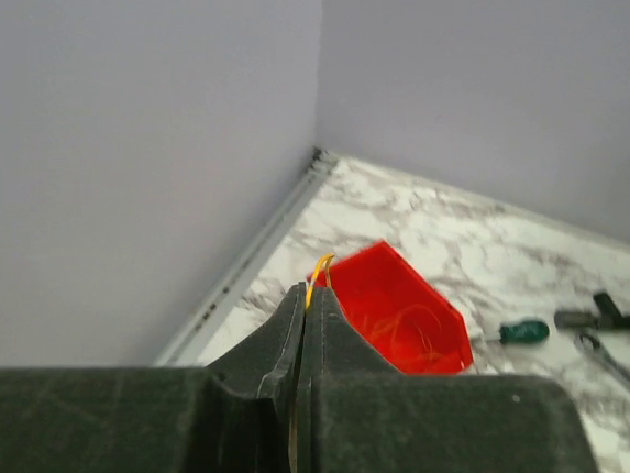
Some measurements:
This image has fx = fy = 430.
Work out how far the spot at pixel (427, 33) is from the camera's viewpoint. It's about 62.5 cm away.
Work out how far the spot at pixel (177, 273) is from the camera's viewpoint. It's about 53.0 cm away.
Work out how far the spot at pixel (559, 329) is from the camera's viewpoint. It's about 56.3 cm away.
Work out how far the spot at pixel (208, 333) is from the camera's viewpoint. It's about 54.0 cm away.
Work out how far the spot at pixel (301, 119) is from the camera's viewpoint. It's about 73.8 cm away.
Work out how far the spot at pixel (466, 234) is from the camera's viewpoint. It's about 68.5 cm away.
